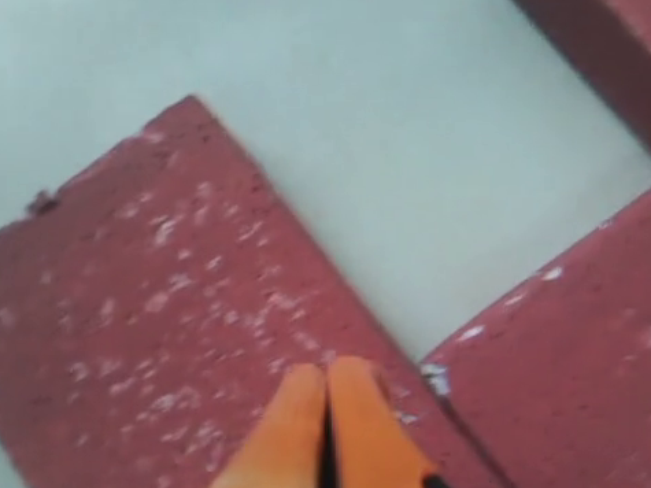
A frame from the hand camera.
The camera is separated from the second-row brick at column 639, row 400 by 19.5 cm.
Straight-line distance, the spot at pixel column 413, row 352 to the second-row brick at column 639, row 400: 7.9 cm.
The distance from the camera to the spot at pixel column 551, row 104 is 25.6 cm.
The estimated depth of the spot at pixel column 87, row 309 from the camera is 21.3 cm.
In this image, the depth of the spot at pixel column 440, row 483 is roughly 8.1 cm.
